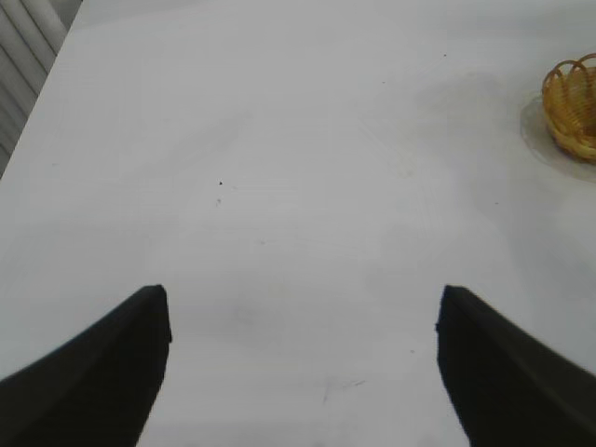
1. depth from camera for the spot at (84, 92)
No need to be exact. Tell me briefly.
Looks like 50 centimeters.
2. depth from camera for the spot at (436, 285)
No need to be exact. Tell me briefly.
Looks like 37 centimeters.
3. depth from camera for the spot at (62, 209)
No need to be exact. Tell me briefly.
Looks like 42 centimeters.
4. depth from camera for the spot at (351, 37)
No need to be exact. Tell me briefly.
Looks like 55 centimeters.
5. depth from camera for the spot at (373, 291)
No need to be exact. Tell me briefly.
Looks like 37 centimeters.
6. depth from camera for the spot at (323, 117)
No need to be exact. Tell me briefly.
Looks like 48 centimeters.
